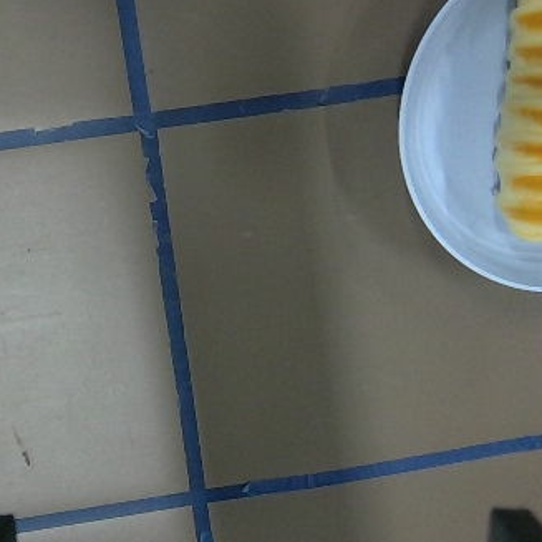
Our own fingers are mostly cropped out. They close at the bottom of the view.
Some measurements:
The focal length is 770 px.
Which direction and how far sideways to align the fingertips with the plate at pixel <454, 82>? Right: 14.0 cm
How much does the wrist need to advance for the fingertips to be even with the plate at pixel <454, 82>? Approx. 30.2 cm
